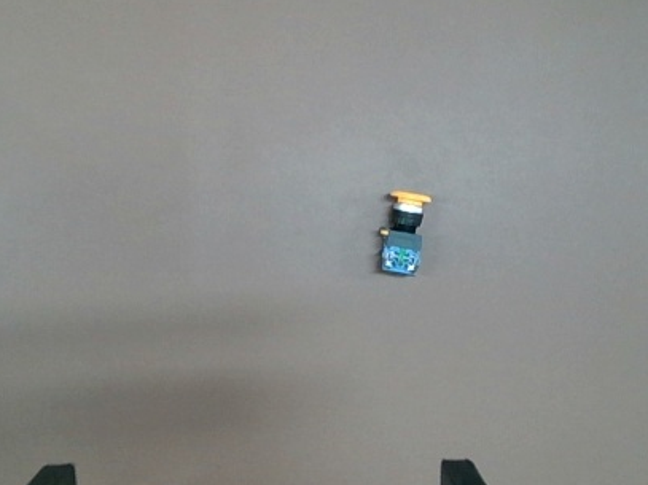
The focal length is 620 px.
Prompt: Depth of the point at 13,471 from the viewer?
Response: 59.5 cm

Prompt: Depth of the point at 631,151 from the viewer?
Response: 61.5 cm

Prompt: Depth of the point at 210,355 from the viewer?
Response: 60.2 cm

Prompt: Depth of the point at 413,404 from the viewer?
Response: 61.0 cm

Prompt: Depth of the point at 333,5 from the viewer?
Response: 60.3 cm

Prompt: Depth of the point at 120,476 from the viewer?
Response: 59.9 cm

